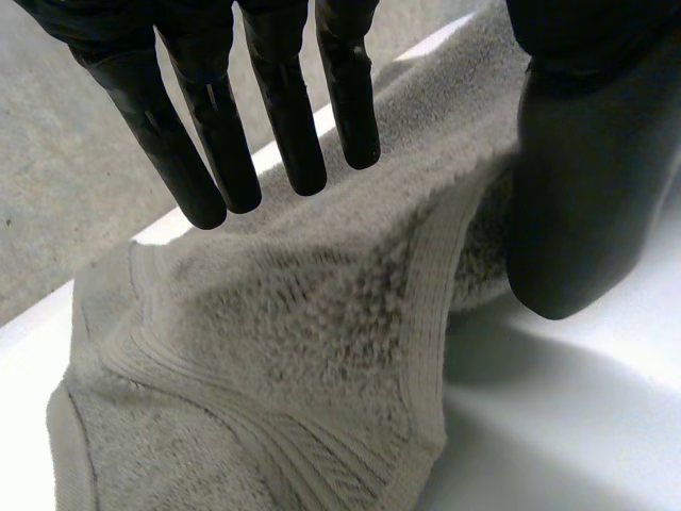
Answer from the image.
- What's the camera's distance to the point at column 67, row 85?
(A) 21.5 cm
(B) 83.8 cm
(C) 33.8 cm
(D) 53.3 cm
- D
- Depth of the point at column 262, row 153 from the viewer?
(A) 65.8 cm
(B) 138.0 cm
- A
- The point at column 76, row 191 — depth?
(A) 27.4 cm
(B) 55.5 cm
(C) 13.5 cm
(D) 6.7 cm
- B
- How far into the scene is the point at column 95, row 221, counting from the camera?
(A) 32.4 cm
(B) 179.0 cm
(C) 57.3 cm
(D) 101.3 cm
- C
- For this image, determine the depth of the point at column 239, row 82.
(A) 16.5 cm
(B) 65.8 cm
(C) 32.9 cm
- B
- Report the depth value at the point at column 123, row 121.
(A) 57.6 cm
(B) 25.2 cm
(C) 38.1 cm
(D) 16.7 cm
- A
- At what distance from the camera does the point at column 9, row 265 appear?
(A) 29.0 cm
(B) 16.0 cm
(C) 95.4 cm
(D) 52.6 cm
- D
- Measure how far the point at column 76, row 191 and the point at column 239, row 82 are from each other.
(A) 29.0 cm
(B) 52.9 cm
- A
